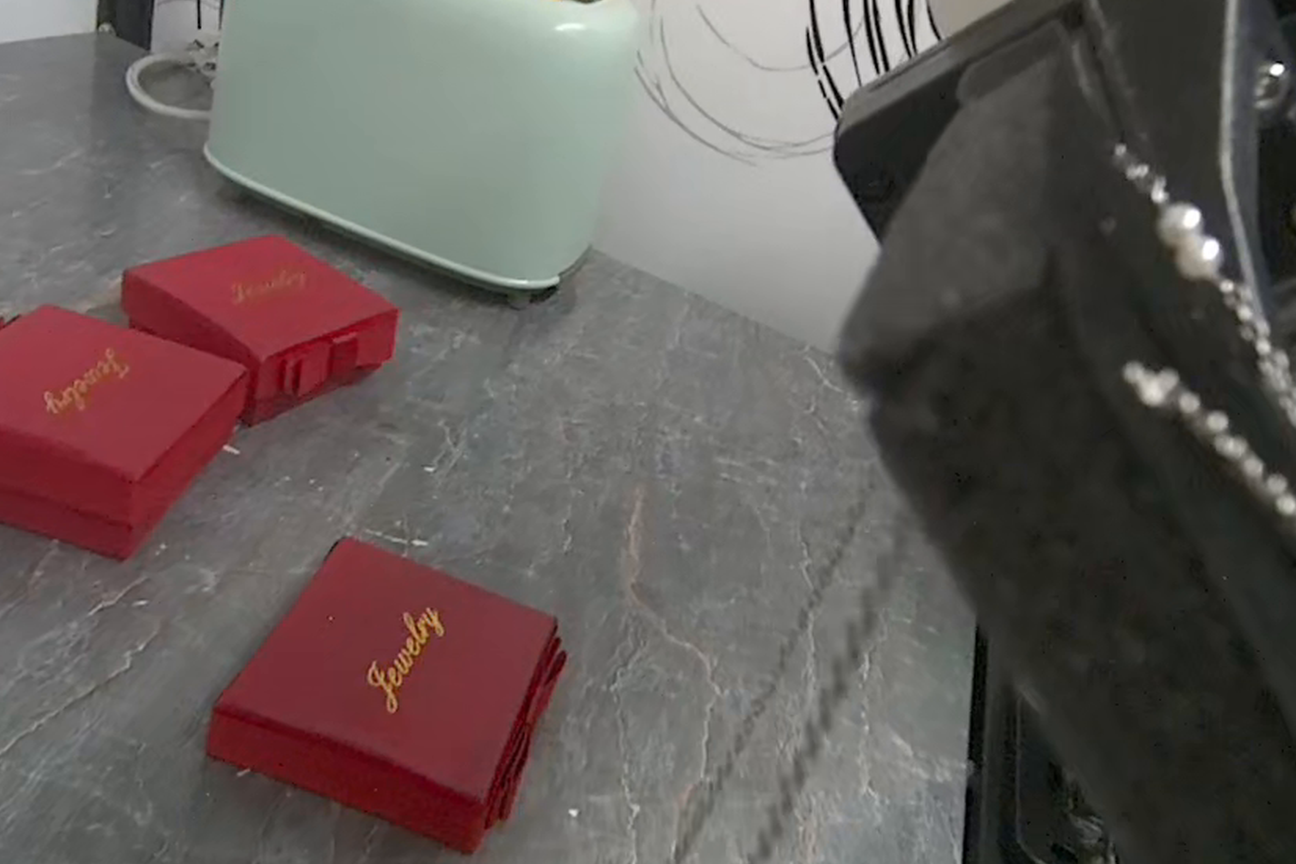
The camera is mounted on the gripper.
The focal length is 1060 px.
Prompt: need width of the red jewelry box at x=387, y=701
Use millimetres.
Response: 89 millimetres.

